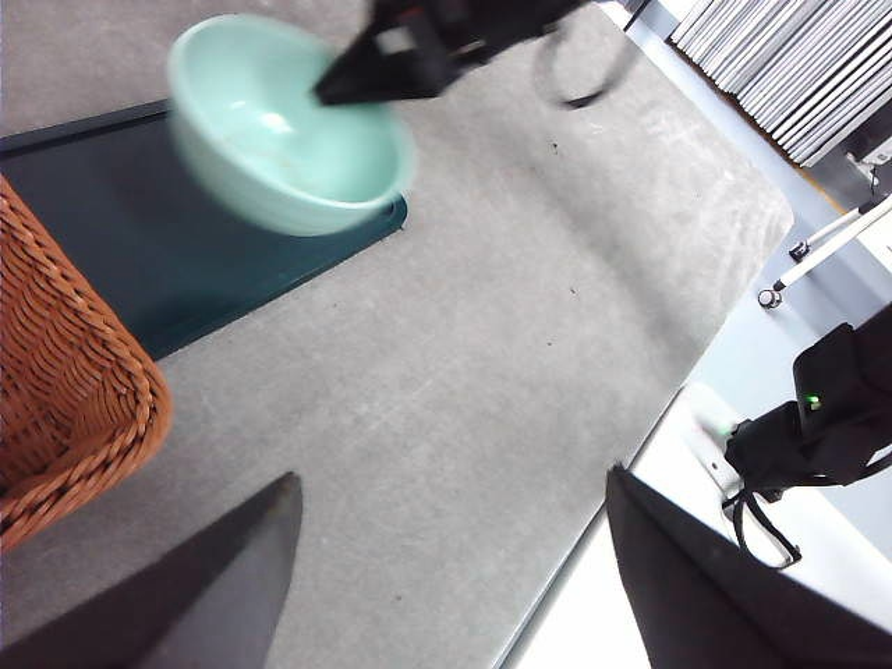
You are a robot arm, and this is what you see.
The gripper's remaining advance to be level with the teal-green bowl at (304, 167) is 32.5 centimeters.
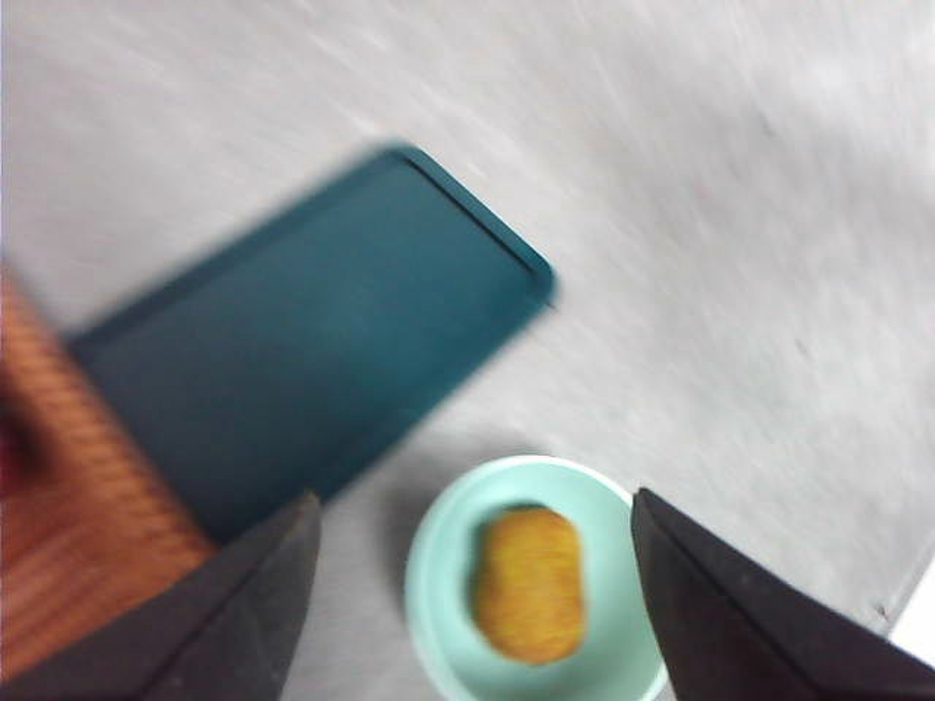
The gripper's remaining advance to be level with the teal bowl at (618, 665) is 13.3 centimeters.
